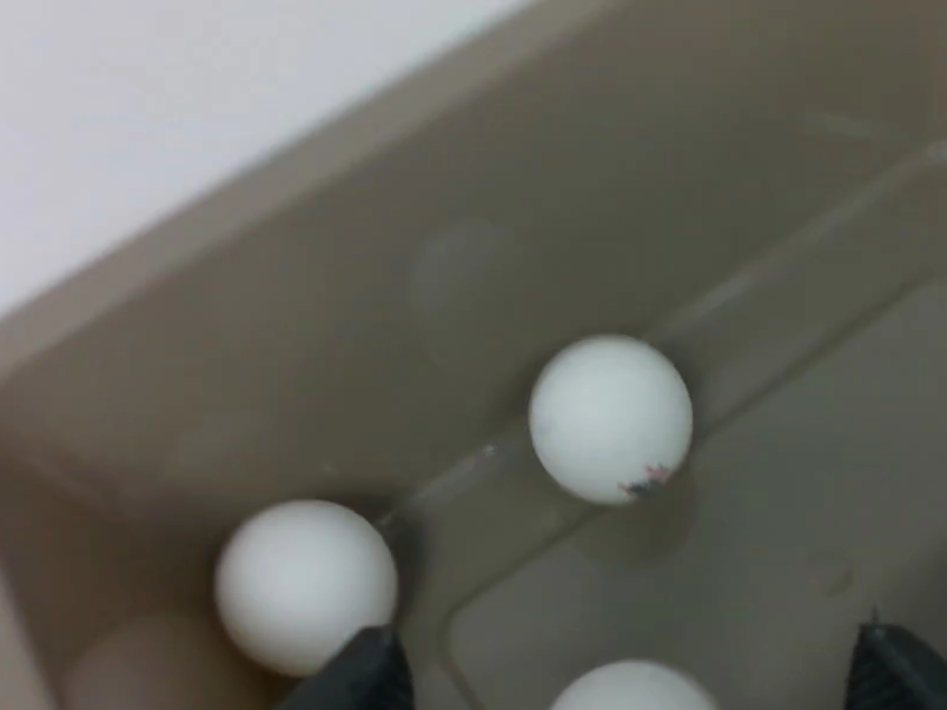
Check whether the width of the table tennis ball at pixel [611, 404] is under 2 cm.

Nope

